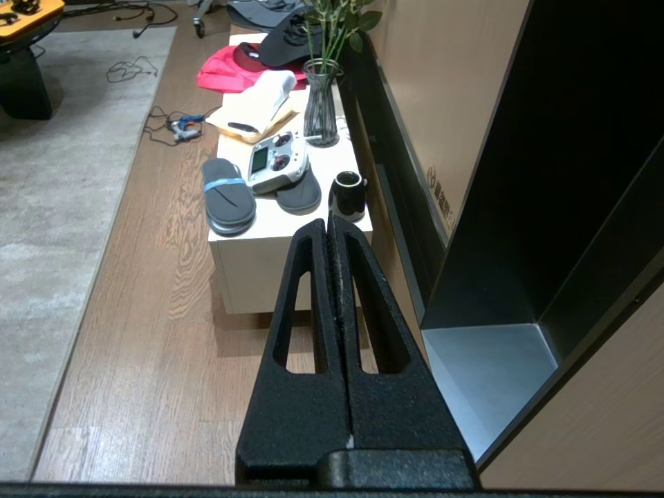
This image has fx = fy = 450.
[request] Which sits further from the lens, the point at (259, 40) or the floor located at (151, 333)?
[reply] the point at (259, 40)
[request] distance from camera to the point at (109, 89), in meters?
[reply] 2.193 m
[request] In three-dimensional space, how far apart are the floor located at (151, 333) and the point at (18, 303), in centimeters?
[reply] 46.6 cm
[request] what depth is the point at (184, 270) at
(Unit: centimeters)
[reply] 143.7 cm
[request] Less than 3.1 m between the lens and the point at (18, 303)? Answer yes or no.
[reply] yes
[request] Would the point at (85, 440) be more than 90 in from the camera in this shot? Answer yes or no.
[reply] no
